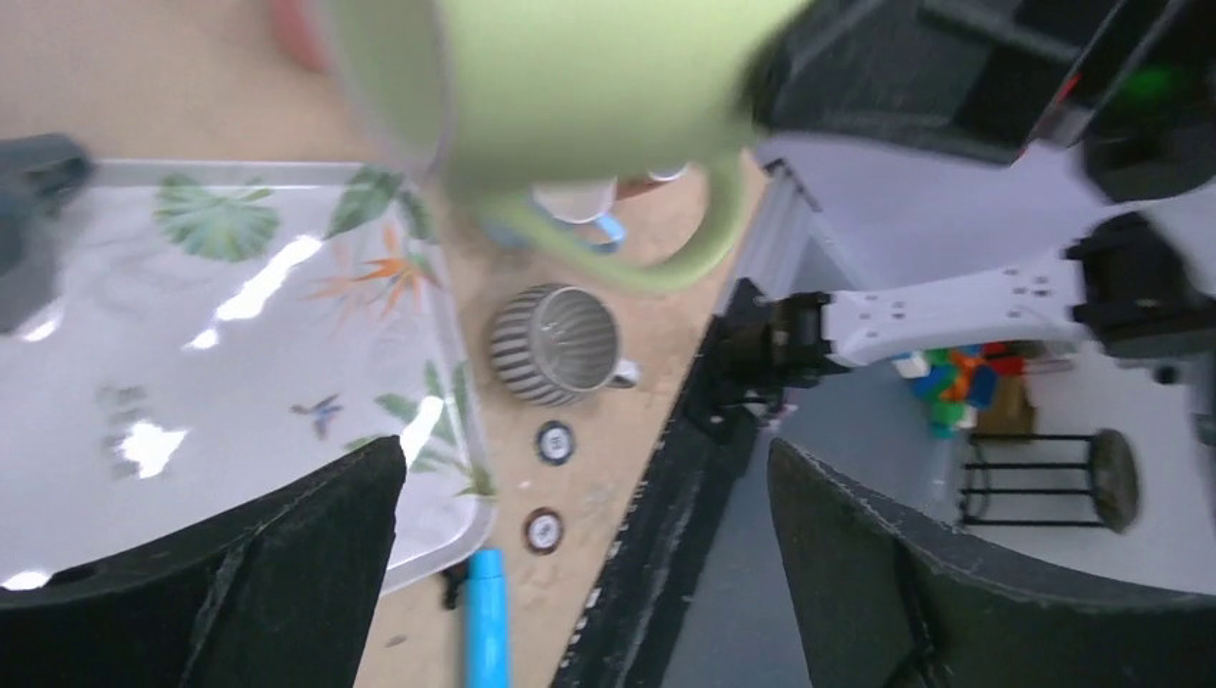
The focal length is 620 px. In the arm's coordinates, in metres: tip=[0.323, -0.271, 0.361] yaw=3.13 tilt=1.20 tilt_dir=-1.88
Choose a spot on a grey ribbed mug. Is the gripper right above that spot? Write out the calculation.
Grey ribbed mug: at (555, 336)
Where the gripper would land: (295, 485)
Offset right in the image ≈ 0.179 m
Offset up in the image ≈ 0.126 m
Image right, in the arm's axes = (cos(yaw), sin(yaw)) = (cos(3.13), sin(3.13)) = (-1.000, 0.012)
Image up, in the arm's axes = (-sin(yaw), cos(yaw)) = (-0.012, -1.000)
Move = offset right * image right + offset up * image up = 0.179 * (-1.000, 0.012) + 0.126 * (-0.012, -1.000) = (-0.181, -0.124) m
Goal = tip + move = (0.323, -0.271) + (-0.181, -0.124) = (0.142, -0.395) m
Distance to move = sqrt((-0.181)^2 + (-0.124)^2) = 0.219 m
Lined up (within 0.02 m)? 0.219 >= 0.02, so no
